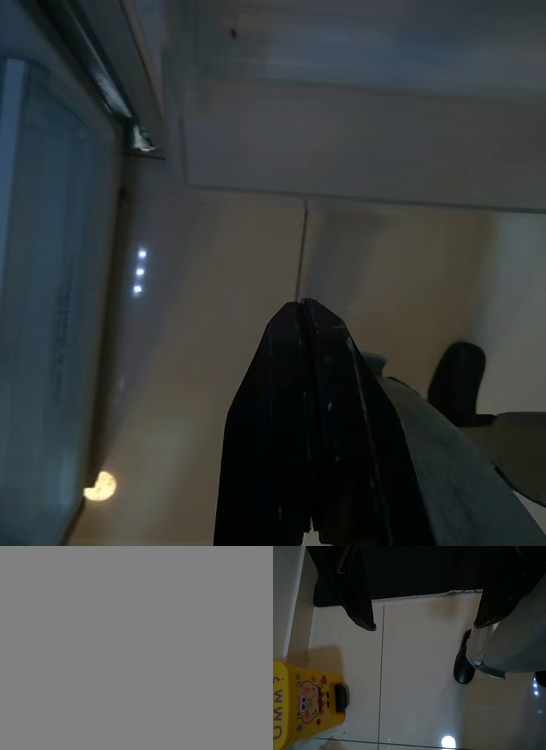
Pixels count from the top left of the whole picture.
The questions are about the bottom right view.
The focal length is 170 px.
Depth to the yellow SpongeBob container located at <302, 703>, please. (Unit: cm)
Seen from the camera, the yellow SpongeBob container located at <302, 703> lies at a depth of 34.8 cm.
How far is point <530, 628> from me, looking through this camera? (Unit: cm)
Seen from the camera, point <530, 628> lies at a depth of 9.6 cm.
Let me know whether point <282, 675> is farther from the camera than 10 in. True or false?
true
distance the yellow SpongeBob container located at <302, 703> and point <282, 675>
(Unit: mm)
The yellow SpongeBob container located at <302, 703> and point <282, 675> are 70 mm apart.
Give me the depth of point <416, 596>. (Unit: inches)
Point <416, 596> is at a depth of 23.5 in.
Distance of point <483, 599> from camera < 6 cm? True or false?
false
